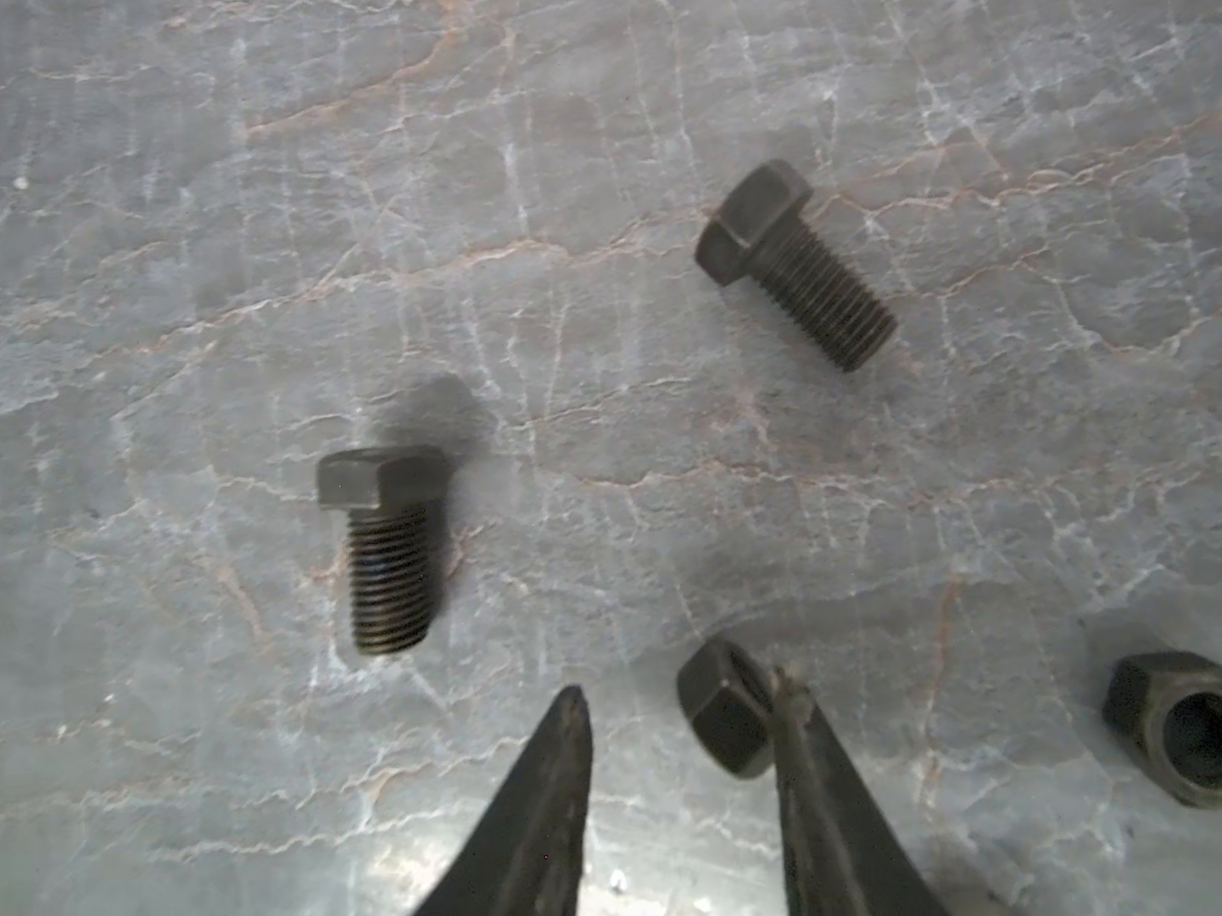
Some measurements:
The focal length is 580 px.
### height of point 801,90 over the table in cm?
0.0 cm.

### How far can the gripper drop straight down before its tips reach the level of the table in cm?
3.0 cm.

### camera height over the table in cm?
12.8 cm.

